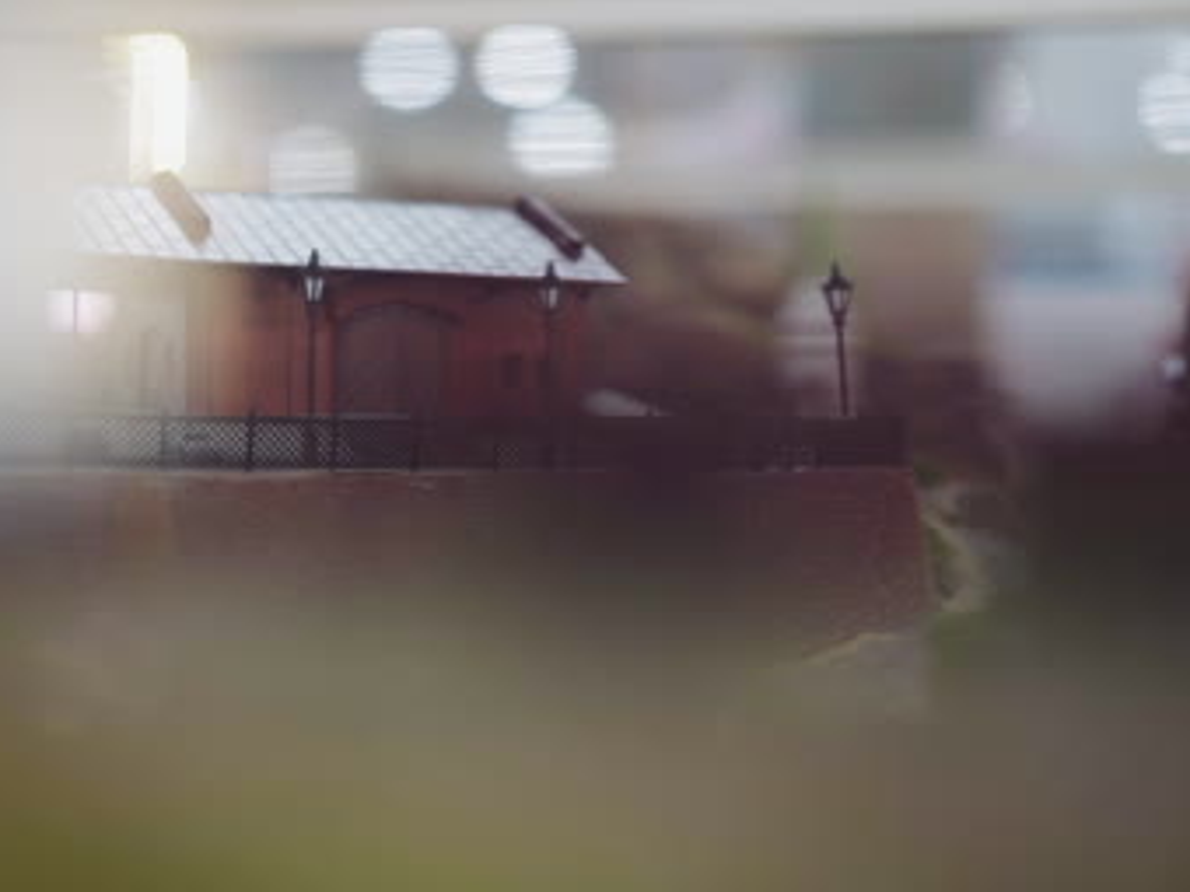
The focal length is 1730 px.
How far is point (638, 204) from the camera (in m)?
0.41
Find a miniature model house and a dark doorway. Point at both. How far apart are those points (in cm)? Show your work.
Miniature model house: pixel (330, 302), depth ≈ 40.2 cm
Dark doorway: pixel (393, 362), depth ≈ 40.2 cm
Gap across the image ≈ 2.0 cm
Depth gap = 40.2 − 40.2 = 0.0 cm
Distance = √(gap across the image² + depth gap²) = √(2.0² + 0.0²) = 2.0 cm
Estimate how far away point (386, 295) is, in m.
0.40
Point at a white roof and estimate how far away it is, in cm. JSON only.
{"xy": [330, 236], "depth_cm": 40.6}
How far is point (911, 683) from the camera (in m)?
0.40
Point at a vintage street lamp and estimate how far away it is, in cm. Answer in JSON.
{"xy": [313, 344], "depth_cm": 40.1}
